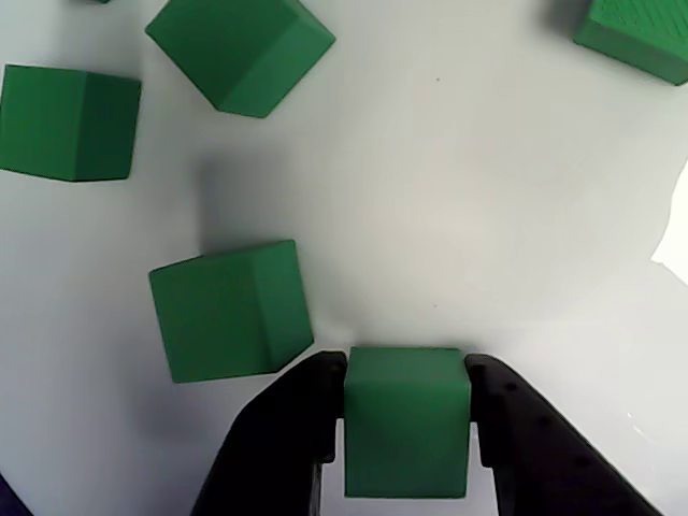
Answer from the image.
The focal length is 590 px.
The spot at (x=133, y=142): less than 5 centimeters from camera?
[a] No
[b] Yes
[a] No
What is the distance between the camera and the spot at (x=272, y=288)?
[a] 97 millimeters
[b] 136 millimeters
[a] 97 millimeters
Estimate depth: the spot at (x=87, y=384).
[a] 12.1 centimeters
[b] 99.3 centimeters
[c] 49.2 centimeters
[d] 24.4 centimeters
[a] 12.1 centimeters
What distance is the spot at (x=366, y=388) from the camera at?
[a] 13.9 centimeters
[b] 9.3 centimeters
[b] 9.3 centimeters
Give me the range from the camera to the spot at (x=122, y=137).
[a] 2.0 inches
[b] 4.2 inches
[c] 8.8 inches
[b] 4.2 inches
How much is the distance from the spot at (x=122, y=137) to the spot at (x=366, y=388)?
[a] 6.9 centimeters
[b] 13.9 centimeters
[a] 6.9 centimeters
